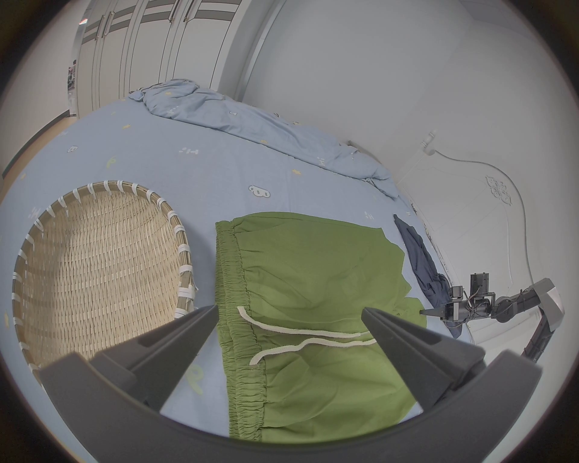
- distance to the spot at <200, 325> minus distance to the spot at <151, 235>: -0.106 m
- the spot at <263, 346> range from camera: 0.154 m
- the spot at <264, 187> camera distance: 0.369 m
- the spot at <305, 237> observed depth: 0.315 m
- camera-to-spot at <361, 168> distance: 0.713 m
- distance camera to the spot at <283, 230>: 0.300 m
